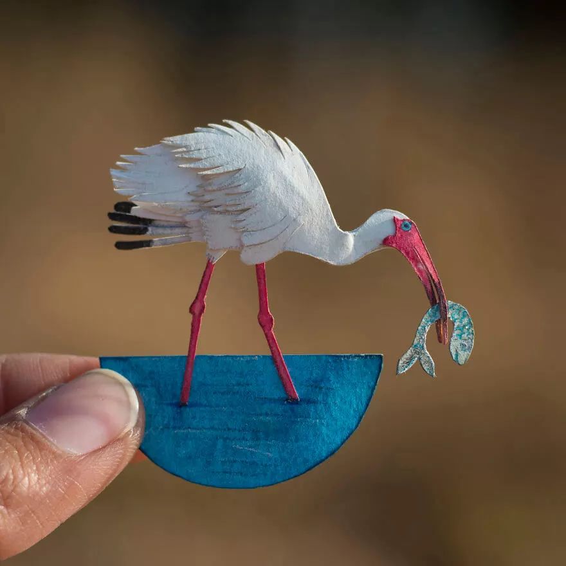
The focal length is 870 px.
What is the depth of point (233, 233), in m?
0.130
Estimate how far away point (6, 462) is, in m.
0.121
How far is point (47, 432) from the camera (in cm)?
12.6
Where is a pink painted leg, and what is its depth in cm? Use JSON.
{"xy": [195, 330], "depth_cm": 13.6}
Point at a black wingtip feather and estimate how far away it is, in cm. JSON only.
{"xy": [129, 219], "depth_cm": 13.7}
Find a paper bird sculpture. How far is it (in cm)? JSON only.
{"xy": [250, 220], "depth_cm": 12.9}
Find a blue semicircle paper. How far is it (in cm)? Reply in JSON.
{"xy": [249, 414], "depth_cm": 13.4}
